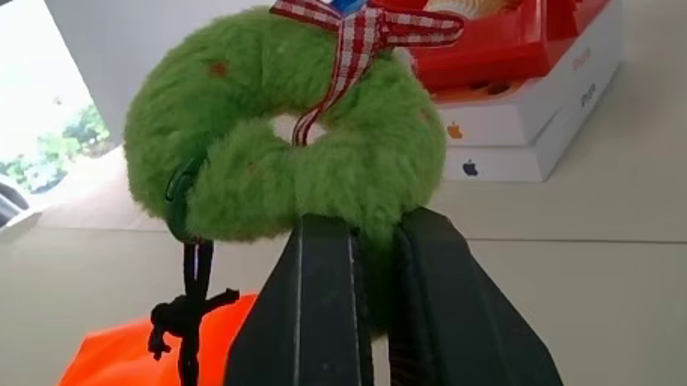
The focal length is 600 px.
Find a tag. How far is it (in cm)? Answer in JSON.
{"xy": [183, 201], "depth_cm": 10.3}
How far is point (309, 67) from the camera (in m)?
0.108
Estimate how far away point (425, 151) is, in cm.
9.6
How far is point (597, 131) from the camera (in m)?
0.386
